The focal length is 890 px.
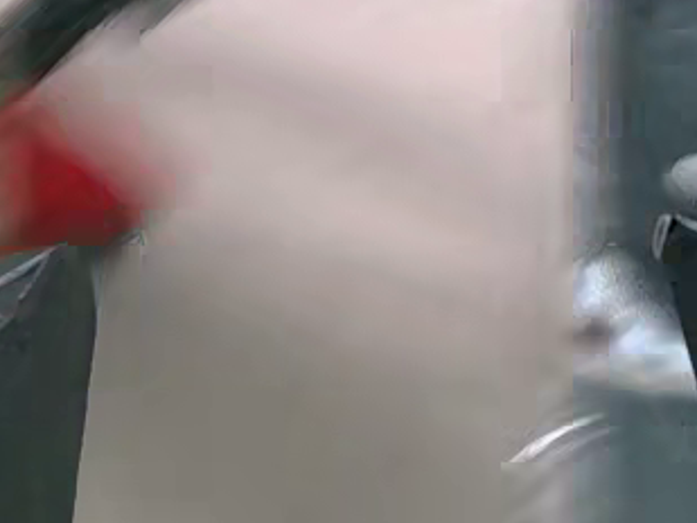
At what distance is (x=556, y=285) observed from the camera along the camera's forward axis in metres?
0.35

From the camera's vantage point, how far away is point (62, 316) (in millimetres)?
87

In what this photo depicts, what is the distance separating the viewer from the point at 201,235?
1.097 ft

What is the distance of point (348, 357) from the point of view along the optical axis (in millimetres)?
303

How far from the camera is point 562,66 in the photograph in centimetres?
49.7

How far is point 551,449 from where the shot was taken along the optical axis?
285mm

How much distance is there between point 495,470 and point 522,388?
0.124 feet

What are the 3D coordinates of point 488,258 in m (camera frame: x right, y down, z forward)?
(0.055, -0.002, 0.356)

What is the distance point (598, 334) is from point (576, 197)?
0.280 feet

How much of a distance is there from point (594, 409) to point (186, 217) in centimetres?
16.2

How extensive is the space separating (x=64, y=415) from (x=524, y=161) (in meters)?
0.35

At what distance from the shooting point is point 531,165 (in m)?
0.41

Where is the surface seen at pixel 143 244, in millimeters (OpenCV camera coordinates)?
(-75, -7, 323)

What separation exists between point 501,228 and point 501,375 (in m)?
0.08

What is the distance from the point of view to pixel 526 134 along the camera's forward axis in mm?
433

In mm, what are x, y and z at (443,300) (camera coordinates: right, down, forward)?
(35, 14, 332)

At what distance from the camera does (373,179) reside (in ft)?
1.26
